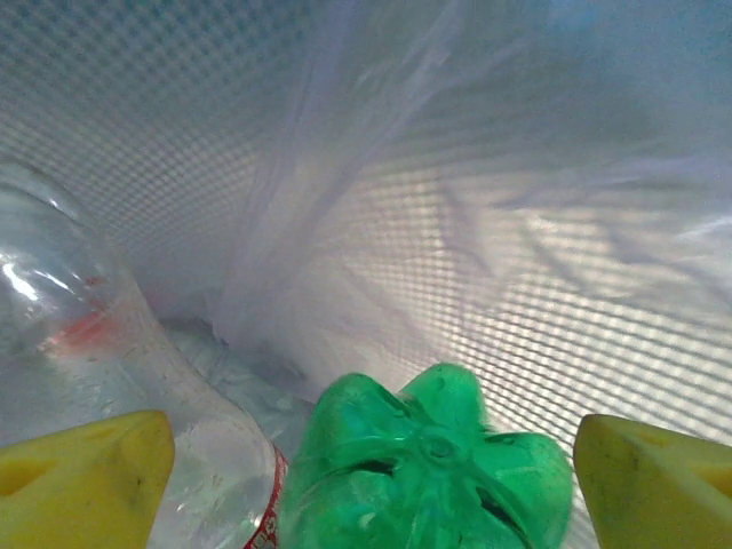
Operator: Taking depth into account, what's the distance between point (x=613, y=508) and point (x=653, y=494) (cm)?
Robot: About 1.4 cm.
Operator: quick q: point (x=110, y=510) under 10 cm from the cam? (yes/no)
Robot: Yes
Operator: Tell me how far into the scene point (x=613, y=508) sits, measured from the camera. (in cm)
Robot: 8.0 cm or so.
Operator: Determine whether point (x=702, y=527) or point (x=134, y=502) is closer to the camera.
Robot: The nearer one is point (x=702, y=527).
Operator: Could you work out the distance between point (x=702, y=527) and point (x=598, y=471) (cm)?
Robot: 2.5 cm or so.
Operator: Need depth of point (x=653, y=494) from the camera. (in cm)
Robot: Close to 6.9 cm.
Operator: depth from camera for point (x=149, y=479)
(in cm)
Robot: 8.6 cm.
